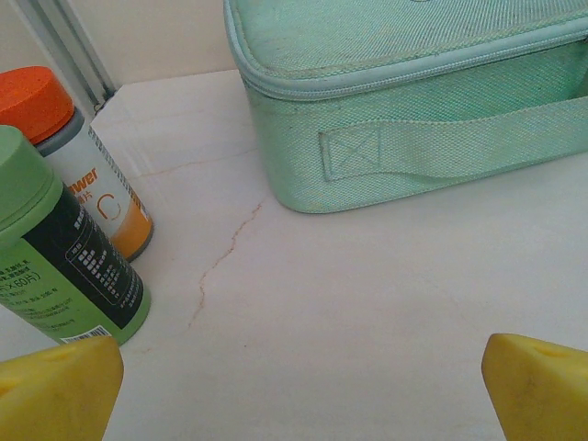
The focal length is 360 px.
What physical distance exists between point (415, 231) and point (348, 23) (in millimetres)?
124

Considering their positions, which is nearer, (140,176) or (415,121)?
(415,121)

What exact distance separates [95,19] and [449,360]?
47.6cm

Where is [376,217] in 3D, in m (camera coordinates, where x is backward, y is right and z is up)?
(-0.221, 0.050, 0.001)

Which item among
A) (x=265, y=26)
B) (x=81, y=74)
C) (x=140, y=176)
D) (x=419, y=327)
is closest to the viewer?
(x=419, y=327)

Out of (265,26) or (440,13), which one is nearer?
(440,13)

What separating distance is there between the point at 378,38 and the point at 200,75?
28.9 centimetres

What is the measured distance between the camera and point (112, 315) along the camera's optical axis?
0.582 ft

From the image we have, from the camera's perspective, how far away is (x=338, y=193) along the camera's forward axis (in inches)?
8.32

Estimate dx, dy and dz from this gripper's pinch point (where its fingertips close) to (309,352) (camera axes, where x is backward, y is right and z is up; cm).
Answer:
(-7.7, 0.5, -2.9)

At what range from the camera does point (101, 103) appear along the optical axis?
1.410 feet

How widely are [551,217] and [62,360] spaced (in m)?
0.231

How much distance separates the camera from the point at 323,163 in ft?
0.644

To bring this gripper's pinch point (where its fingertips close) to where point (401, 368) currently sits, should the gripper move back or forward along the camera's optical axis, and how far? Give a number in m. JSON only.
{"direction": "forward", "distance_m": 0.065}

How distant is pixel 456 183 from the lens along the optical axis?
216mm

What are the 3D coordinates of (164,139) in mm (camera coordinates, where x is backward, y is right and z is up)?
(-331, -120, 73)

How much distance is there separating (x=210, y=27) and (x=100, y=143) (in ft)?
0.851

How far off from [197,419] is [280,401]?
38 millimetres

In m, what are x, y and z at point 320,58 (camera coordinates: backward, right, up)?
(-0.176, 0.012, 0.078)

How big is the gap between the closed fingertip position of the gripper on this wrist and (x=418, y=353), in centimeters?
9.0

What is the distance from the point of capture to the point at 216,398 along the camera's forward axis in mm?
163

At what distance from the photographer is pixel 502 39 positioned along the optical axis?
0.161 meters

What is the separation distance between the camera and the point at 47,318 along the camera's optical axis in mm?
159

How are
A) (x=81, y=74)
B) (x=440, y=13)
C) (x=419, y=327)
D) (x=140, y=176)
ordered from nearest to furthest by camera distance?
1. (x=419, y=327)
2. (x=440, y=13)
3. (x=140, y=176)
4. (x=81, y=74)

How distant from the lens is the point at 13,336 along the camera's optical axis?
205 millimetres

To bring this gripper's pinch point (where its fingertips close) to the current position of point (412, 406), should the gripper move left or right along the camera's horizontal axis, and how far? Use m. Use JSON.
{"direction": "right", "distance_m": 0.046}

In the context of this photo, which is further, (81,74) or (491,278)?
(81,74)
